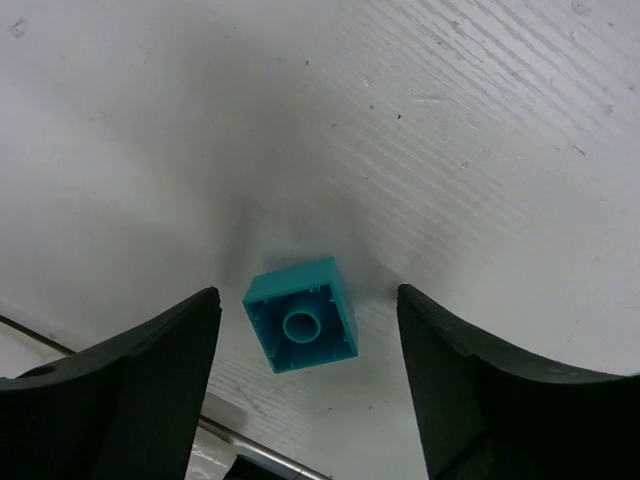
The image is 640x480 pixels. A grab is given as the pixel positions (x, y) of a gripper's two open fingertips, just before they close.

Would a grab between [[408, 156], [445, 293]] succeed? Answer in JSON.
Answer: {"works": false, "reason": "misses"}

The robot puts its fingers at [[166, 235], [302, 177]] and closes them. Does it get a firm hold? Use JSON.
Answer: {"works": false, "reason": "misses"}

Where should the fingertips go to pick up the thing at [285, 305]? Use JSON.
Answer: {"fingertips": [[240, 318], [377, 285]]}

